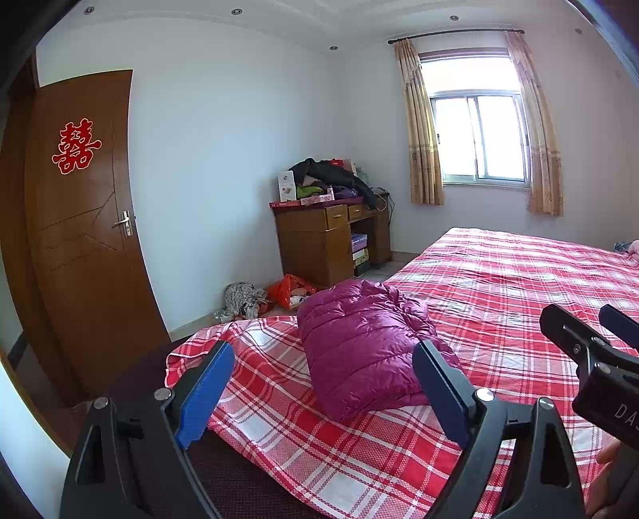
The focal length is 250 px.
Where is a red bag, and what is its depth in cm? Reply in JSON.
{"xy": [280, 292], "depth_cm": 193.9}
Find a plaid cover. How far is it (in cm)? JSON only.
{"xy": [487, 285], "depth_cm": 63.8}
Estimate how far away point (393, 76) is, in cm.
197.0
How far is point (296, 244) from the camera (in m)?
2.084
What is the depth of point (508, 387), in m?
0.283
